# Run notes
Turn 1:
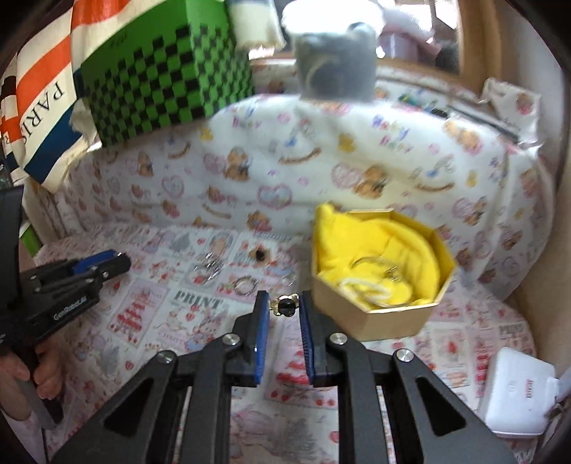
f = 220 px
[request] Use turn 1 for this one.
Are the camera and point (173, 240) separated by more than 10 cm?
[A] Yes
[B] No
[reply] [A]
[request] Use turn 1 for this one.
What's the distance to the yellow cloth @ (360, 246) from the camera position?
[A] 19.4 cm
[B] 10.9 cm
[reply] [A]
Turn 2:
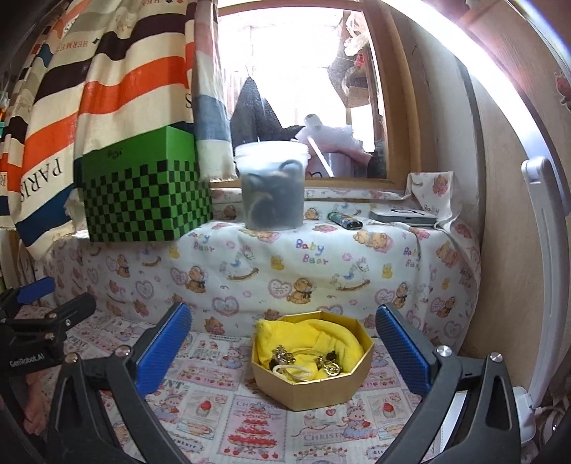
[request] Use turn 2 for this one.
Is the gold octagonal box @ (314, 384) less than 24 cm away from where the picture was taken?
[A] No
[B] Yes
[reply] [B]
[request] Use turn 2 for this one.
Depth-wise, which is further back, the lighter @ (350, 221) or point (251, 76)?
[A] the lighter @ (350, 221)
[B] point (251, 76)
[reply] [B]
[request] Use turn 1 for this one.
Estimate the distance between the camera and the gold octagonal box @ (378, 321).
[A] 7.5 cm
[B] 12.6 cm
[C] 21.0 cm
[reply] [B]
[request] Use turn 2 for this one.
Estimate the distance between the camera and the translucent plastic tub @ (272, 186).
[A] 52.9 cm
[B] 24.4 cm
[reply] [B]
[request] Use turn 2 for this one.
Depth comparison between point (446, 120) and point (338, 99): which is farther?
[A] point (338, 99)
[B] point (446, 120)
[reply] [A]
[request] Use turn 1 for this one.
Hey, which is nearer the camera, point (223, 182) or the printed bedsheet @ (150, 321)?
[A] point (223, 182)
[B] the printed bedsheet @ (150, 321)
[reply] [B]
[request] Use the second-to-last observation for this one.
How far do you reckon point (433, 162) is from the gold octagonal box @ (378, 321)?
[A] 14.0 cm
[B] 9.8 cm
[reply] [A]
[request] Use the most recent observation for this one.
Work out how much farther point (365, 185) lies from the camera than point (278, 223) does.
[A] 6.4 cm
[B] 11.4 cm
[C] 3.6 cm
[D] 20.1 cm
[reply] [B]
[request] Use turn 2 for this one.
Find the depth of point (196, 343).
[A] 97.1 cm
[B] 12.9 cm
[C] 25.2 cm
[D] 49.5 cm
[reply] [C]
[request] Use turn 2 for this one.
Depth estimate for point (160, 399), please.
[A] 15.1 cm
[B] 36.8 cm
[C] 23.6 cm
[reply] [A]
